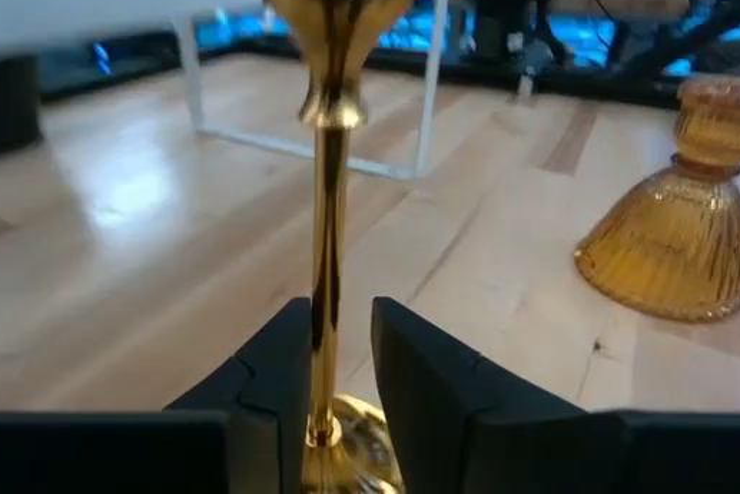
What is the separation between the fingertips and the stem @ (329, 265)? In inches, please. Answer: roughly 1.0 in
